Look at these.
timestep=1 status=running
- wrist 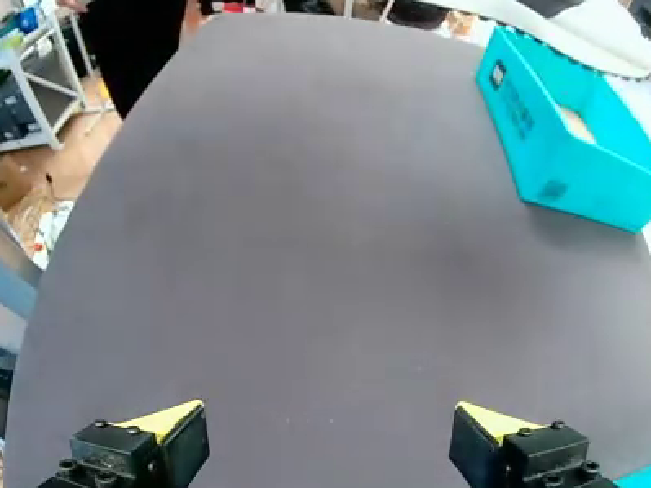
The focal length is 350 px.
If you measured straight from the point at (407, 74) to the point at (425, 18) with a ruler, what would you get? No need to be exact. 129 cm
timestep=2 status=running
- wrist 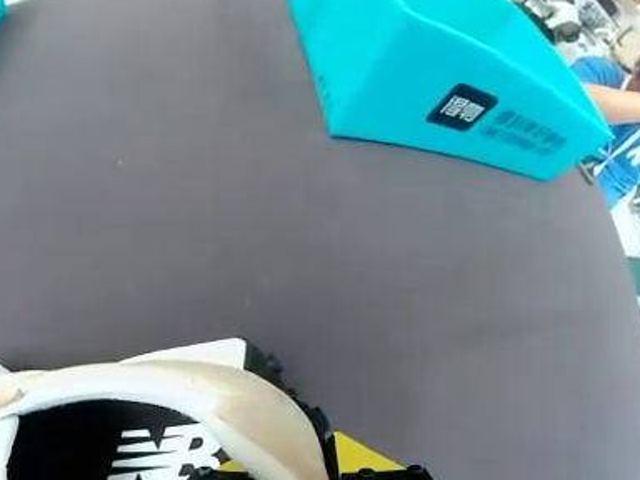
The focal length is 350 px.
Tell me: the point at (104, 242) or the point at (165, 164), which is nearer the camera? the point at (104, 242)
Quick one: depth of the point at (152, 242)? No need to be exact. 21 cm
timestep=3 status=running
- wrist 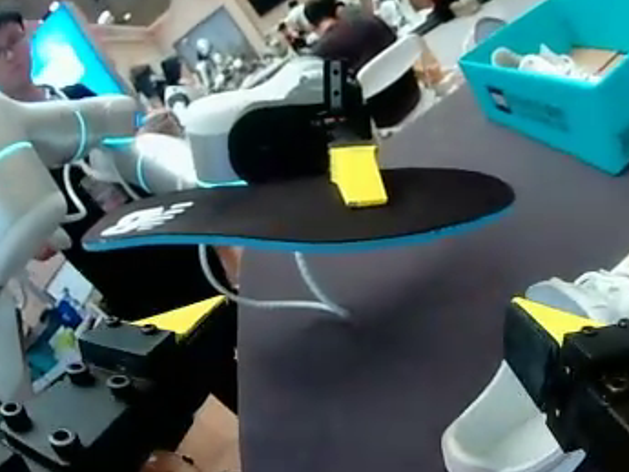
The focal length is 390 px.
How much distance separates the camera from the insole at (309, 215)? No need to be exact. 19 cm
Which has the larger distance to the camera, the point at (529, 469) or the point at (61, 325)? the point at (61, 325)
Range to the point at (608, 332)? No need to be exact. 7 cm
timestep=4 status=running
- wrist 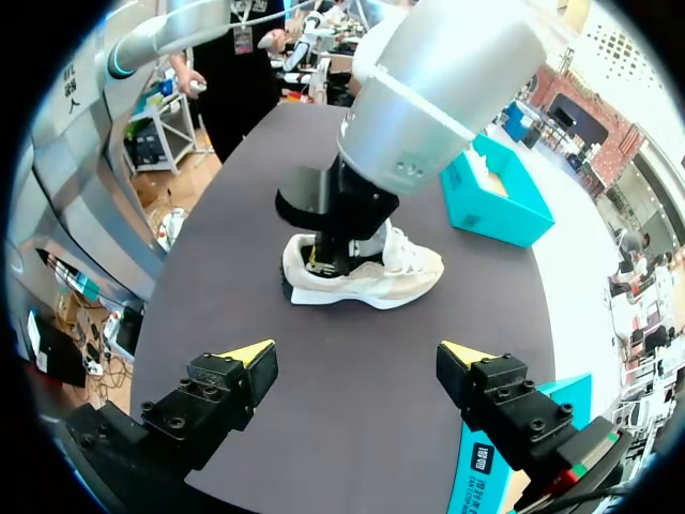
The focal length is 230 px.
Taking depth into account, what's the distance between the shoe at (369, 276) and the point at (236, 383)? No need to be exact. 27 cm
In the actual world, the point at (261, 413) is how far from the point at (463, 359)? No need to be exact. 34 cm
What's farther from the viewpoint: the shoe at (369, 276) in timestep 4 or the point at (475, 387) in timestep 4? the shoe at (369, 276) in timestep 4
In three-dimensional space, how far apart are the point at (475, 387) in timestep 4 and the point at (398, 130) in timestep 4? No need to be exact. 15 cm
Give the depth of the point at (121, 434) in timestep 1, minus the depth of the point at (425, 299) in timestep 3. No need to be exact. -43 cm
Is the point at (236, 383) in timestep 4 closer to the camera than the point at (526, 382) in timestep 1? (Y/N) Y
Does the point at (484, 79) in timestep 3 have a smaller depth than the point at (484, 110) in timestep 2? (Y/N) N
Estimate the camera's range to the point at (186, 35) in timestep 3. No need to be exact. 605 cm
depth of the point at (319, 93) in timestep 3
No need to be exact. 32 cm
